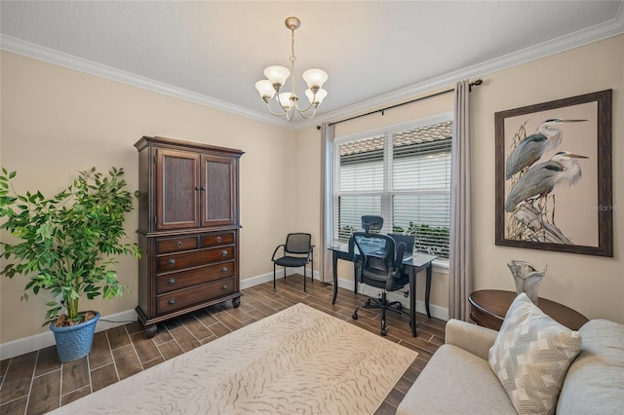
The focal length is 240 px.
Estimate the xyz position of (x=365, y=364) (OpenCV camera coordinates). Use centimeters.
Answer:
(46, 136, 207)

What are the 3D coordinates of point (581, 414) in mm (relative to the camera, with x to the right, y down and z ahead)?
(897, 690, 799)

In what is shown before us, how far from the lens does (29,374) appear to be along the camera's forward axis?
1971 millimetres

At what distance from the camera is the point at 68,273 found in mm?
2072

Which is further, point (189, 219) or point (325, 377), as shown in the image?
point (189, 219)

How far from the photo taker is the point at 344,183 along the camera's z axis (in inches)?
159

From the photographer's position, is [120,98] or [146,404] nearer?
[146,404]

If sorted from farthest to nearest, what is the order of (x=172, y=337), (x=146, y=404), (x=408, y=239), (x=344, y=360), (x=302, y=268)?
1. (x=302, y=268)
2. (x=408, y=239)
3. (x=172, y=337)
4. (x=344, y=360)
5. (x=146, y=404)

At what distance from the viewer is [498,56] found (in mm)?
2451

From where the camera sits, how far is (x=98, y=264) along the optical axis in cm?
264

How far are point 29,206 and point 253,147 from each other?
2648mm

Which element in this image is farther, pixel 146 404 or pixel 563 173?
pixel 563 173

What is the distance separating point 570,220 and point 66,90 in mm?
4988

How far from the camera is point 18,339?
7.31 ft

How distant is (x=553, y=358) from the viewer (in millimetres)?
1048

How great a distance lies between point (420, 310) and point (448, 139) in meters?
2.17

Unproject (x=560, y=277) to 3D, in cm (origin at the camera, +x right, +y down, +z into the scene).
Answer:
(228, 64, 220)

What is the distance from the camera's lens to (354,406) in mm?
1647

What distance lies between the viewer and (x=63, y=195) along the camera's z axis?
7.01 feet

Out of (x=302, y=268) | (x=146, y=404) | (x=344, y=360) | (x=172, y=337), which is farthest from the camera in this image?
(x=302, y=268)

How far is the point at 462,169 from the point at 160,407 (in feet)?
11.1

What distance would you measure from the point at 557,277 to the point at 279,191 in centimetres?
375

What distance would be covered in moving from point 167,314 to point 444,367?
266 cm
